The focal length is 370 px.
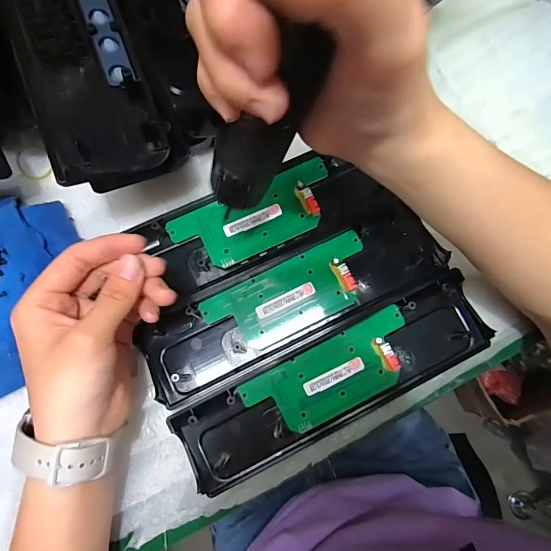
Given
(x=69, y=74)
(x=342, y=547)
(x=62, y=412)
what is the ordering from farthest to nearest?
(x=342, y=547)
(x=69, y=74)
(x=62, y=412)

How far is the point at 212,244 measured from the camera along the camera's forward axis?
306 millimetres

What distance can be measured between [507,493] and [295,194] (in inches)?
43.67

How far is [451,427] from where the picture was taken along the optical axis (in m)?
1.049

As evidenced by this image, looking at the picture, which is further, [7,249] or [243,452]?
[7,249]

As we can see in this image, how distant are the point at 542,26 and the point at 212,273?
1.202 ft

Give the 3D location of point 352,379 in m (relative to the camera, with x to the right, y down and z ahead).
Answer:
(0.059, 0.080, 0.280)

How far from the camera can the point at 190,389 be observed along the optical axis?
285 millimetres

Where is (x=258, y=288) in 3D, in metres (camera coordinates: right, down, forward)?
(-0.013, 0.012, 0.298)

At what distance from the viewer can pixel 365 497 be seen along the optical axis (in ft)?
1.235

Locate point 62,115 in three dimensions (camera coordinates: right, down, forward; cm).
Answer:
(-13.2, -9.7, 24.4)

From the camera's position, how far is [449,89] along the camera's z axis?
34.1 centimetres

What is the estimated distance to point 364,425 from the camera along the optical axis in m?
0.285

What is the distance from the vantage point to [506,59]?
1.115ft

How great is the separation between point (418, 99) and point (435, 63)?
0.261m

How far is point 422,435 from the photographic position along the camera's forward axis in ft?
1.435

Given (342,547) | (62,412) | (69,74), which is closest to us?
(62,412)

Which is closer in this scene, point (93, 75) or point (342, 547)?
point (93, 75)

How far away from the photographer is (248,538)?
40.3 centimetres

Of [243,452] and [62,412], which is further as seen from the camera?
[243,452]

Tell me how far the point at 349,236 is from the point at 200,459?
20.8 centimetres

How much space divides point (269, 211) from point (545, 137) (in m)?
0.250

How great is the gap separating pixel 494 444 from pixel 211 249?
3.527 feet
